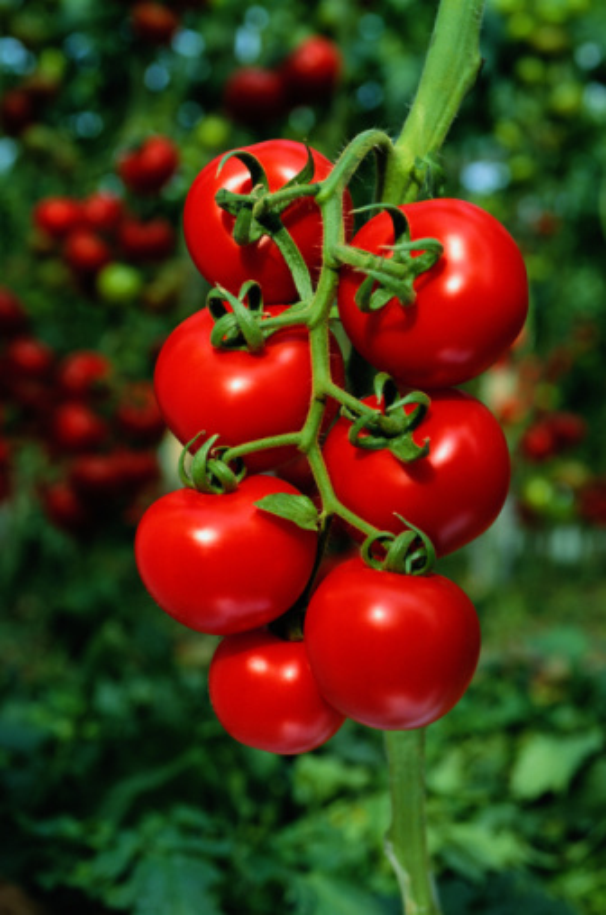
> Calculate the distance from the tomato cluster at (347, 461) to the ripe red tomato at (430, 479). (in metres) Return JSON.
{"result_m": 0.03}
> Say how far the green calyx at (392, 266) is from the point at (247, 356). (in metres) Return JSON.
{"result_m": 0.07}
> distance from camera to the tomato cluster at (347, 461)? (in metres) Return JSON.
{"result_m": 0.46}
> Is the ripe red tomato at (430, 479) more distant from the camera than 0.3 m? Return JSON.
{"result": true}
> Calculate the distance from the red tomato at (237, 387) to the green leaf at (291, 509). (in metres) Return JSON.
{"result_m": 0.05}
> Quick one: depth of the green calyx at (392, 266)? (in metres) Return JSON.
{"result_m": 0.43}
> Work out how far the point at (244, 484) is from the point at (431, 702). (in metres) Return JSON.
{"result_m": 0.10}
